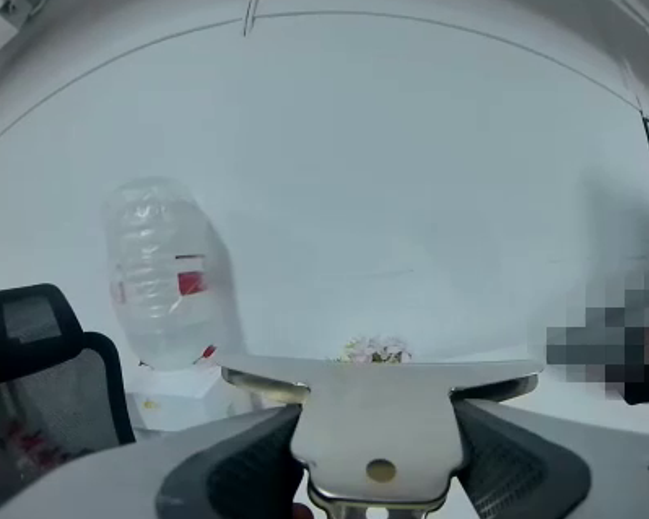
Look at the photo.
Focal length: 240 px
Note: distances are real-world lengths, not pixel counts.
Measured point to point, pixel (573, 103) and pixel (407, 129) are one hundred four centimetres apart.
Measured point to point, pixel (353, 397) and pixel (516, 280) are one hundred centimetres apart.
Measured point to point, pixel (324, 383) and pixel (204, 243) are seventy-one centimetres apart.
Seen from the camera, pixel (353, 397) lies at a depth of nine centimetres.
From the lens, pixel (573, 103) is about seventy-seven centimetres away.
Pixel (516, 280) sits seventy-seven centimetres from the camera.
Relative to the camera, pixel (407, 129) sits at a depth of eighty centimetres.
